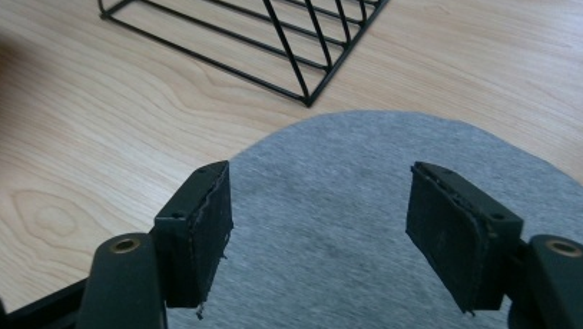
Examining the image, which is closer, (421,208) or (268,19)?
(421,208)

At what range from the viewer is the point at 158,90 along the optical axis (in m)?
0.207

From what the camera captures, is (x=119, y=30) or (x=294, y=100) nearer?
(x=294, y=100)

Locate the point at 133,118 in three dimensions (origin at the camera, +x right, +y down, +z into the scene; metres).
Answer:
(-0.099, -0.029, 0.195)

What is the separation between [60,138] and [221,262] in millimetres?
130

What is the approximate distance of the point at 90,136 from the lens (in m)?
0.187

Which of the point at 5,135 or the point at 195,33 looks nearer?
the point at 5,135

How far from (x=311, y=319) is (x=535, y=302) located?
0.091 m

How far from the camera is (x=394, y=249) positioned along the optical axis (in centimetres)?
14.8

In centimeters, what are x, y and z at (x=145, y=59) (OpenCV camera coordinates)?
(-10.5, -7.6, 22.4)

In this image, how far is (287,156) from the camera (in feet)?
0.560

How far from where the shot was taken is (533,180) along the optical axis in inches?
6.41

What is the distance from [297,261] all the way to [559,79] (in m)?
0.224

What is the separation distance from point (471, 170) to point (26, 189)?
242 millimetres

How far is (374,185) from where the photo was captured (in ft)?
0.541

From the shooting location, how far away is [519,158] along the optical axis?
17.0 cm

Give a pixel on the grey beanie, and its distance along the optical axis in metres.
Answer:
(348,206), 0.159 metres

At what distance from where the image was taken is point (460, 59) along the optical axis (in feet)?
0.739
